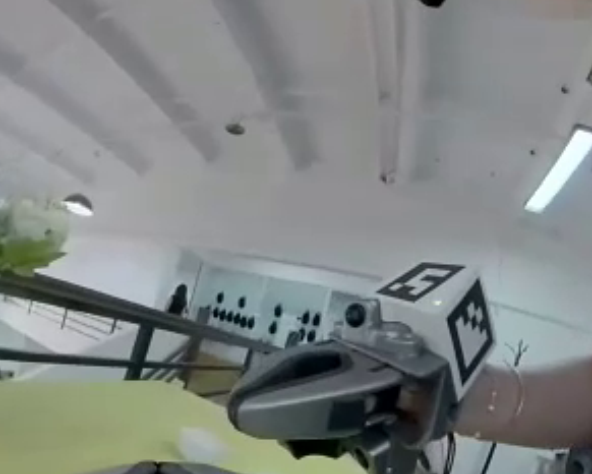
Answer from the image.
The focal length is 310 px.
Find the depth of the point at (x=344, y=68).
10.3 feet.
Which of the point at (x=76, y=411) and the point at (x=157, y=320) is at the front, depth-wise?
The point at (x=76, y=411).
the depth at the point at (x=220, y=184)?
16.1 feet.
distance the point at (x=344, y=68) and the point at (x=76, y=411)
11.4 feet.
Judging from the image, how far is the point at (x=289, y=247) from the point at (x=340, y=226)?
2.4 feet.
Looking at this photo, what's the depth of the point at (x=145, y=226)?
15.9 feet.
